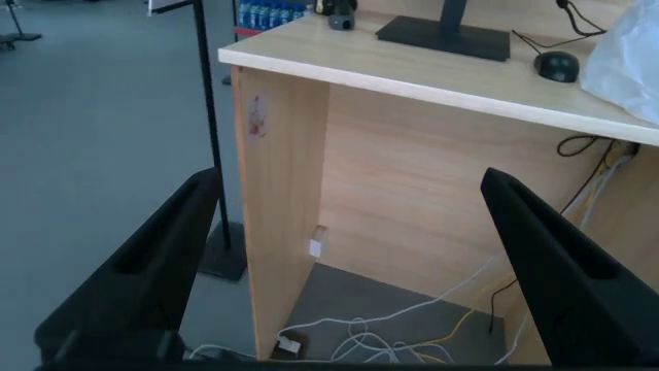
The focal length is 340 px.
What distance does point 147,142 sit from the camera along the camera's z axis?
195.5 cm

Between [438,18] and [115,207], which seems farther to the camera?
[115,207]

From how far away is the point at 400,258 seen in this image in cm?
113.0

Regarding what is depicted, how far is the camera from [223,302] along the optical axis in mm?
1190

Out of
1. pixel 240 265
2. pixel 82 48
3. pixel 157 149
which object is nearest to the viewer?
pixel 240 265

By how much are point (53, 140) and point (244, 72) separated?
2.069m

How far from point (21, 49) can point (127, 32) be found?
0.880 metres

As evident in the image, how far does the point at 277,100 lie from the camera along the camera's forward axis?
63.6 centimetres

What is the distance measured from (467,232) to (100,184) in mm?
1719

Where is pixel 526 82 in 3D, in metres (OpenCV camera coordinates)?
(0.271, -0.145, 0.445)

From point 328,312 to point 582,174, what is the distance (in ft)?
2.690

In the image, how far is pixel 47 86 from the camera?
2.462 meters

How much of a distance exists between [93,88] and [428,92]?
2789 mm

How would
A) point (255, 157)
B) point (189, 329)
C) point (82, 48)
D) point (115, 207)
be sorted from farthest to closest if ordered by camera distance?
point (82, 48) > point (115, 207) > point (189, 329) > point (255, 157)

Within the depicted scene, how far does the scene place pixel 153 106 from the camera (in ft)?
7.383

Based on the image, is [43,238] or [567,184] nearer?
[567,184]

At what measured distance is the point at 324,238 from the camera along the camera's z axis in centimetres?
114.5

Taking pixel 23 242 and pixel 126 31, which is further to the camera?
pixel 126 31

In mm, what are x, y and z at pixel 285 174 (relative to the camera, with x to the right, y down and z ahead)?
(-92, -37, 779)

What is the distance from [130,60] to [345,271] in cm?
282.0

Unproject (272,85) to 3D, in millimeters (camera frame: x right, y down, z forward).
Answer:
(-96, -191, 607)

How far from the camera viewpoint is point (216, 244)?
138.1cm

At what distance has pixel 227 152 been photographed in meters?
1.973
